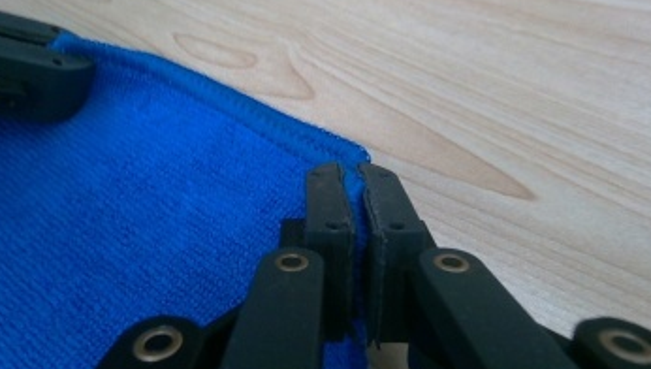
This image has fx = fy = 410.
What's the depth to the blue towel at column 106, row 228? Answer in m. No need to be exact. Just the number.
0.10
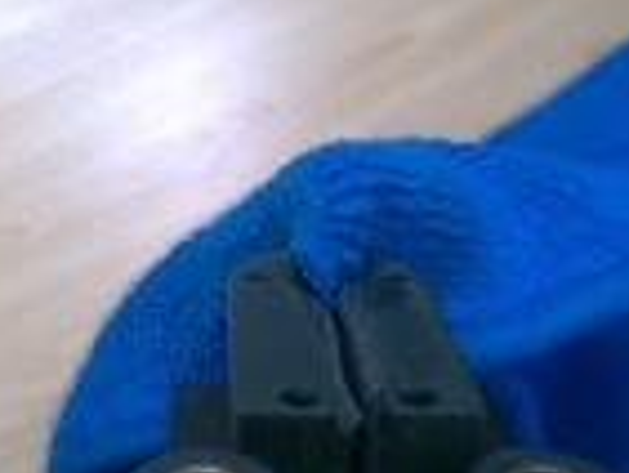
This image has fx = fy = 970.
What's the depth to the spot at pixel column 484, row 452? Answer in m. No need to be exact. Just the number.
0.08
